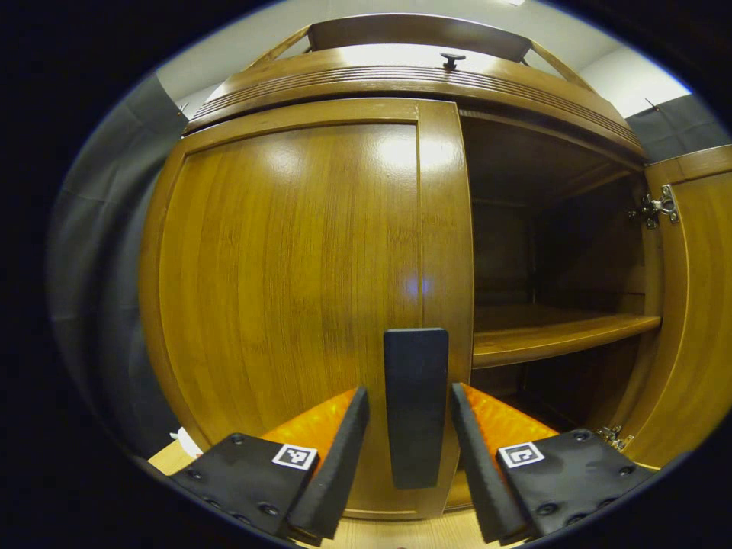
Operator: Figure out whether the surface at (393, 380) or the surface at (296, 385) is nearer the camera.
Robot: the surface at (393, 380)
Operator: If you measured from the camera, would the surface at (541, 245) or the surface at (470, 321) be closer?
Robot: the surface at (470, 321)
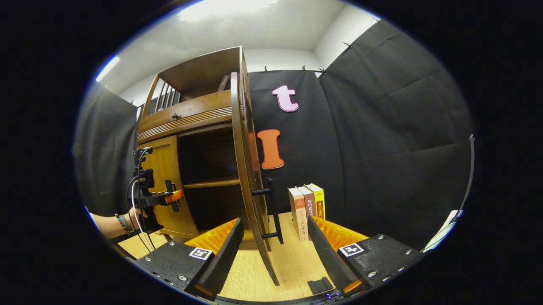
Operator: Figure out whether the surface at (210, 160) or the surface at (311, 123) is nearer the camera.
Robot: the surface at (210, 160)
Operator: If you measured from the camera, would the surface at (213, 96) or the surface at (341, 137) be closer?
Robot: the surface at (213, 96)
